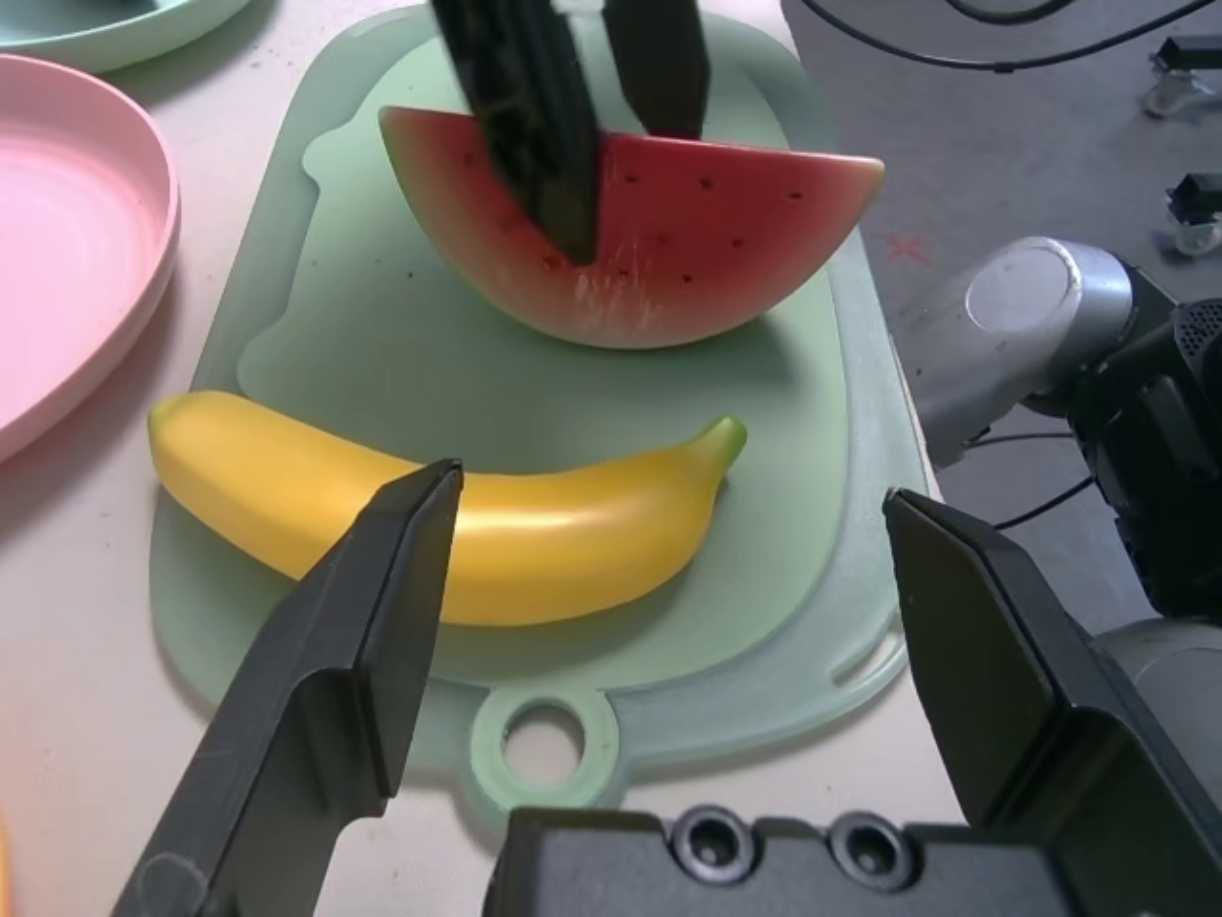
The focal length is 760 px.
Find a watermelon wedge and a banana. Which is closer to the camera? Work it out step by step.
Watermelon wedge: pixel (715, 230), depth ≈ 20.4 cm
Banana: pixel (575, 543), depth ≈ 17.1 cm
Depths: 17.1 < 20.4
Answer: banana
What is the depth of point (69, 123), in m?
0.266
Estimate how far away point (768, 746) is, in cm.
17.8
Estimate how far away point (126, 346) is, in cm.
21.5
